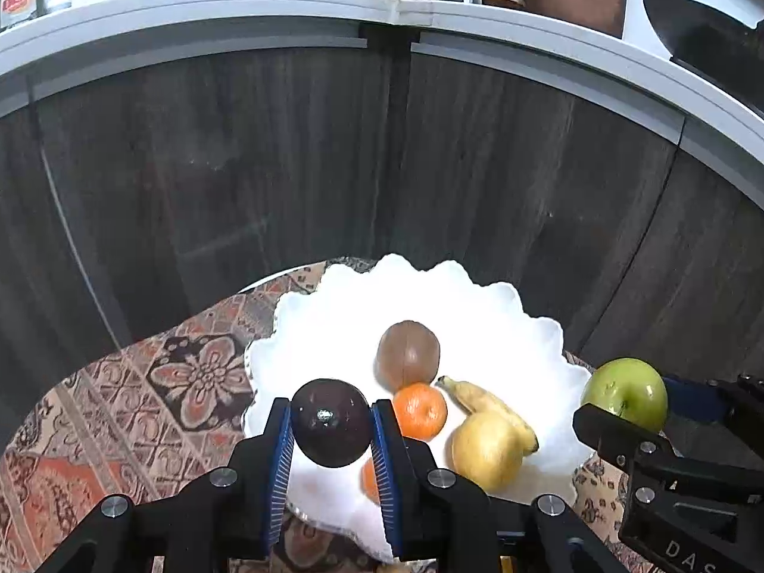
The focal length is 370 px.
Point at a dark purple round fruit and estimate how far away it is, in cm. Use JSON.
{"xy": [332, 423], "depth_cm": 10.8}
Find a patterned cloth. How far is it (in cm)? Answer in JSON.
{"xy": [144, 407], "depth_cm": 29.8}
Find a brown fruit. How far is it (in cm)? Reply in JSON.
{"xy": [407, 353], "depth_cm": 29.6}
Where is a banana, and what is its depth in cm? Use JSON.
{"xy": [490, 403], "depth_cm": 27.7}
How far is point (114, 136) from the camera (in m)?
0.275
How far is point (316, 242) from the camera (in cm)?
55.1
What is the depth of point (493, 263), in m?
0.450
